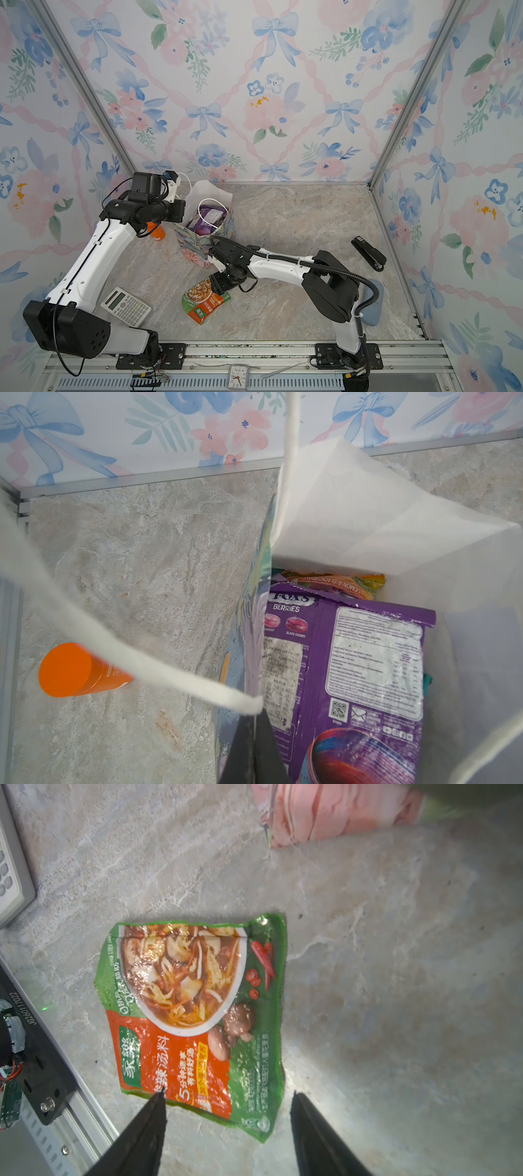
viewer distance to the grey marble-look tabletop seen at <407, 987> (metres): 0.115
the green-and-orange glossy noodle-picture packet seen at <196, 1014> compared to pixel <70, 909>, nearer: green-and-orange glossy noodle-picture packet seen at <196, 1014>
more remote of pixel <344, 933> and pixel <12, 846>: pixel <12, 846>
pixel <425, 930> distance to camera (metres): 0.111
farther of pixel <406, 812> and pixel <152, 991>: pixel <152, 991>
